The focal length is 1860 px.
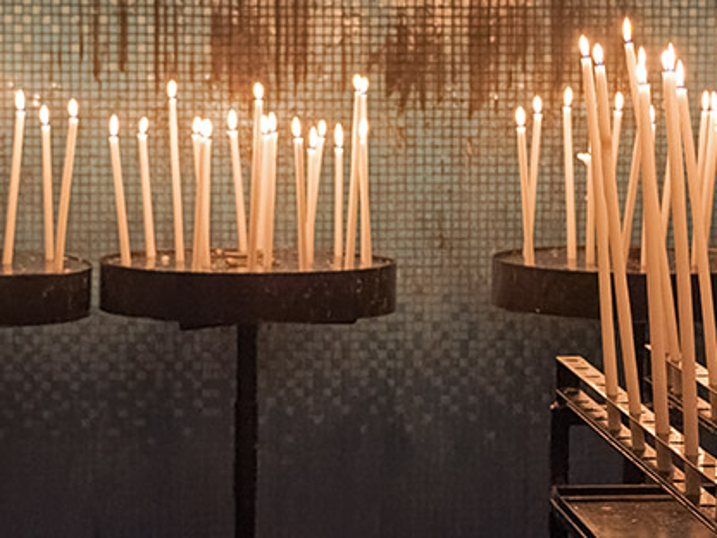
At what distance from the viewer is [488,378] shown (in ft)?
14.2

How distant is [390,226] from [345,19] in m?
0.49

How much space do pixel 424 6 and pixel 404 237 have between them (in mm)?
533

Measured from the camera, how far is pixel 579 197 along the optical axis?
437 centimetres

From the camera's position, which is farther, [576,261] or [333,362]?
[333,362]

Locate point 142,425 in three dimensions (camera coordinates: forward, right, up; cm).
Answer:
(430, -49, -36)

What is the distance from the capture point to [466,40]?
4.24 meters

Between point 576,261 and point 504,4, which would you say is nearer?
point 576,261

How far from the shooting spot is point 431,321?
4320mm

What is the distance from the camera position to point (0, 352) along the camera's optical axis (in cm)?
425

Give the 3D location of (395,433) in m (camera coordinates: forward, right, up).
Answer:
(4.34, 0.09, -0.38)

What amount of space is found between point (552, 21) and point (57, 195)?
1.20m

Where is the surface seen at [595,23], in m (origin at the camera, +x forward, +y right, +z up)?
(4.25, 0.55, 0.57)

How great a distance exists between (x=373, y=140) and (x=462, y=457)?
2.53 feet

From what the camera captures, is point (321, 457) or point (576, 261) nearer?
point (576, 261)

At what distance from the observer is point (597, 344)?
4.35 metres

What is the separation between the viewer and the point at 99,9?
4.19m

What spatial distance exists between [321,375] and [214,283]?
42.9 inches

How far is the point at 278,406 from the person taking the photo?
4.32m

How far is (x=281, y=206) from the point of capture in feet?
14.1

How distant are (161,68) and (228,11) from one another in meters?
0.20
